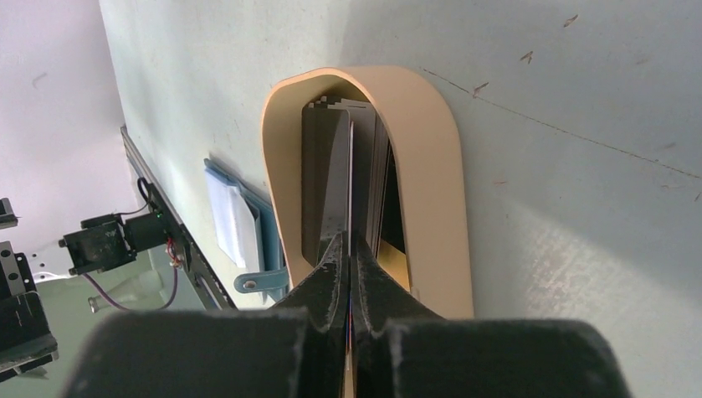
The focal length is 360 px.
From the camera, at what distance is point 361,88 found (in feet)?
0.408

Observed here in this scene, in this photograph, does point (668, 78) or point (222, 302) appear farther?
point (222, 302)

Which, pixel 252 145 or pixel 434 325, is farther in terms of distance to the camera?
pixel 252 145

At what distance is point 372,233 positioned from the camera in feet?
0.531

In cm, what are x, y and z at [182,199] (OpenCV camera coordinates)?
(-25.9, 0.0, 55.7)

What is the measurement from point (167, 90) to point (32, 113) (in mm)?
452

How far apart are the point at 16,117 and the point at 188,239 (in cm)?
44.1

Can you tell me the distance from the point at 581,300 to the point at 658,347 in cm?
2.4

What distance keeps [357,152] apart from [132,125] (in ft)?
2.311

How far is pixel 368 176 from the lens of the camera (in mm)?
157

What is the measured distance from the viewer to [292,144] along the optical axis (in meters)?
0.199

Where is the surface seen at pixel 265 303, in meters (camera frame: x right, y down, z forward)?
(-0.094, 0.115, 0.397)

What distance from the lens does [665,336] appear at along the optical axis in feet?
0.366

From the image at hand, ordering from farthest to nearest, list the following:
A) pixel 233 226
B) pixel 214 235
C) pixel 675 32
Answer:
pixel 214 235 > pixel 233 226 > pixel 675 32

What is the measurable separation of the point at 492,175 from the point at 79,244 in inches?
25.14

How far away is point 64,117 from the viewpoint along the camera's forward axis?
0.734 m

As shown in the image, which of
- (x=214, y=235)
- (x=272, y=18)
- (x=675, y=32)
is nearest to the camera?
(x=675, y=32)

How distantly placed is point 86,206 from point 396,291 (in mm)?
1021

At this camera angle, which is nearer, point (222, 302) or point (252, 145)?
point (252, 145)

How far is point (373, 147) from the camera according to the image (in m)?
0.152

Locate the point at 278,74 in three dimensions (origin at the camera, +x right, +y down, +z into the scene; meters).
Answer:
(-0.049, -0.084, 0.244)

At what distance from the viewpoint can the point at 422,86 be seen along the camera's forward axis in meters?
0.141

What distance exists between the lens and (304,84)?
158 mm
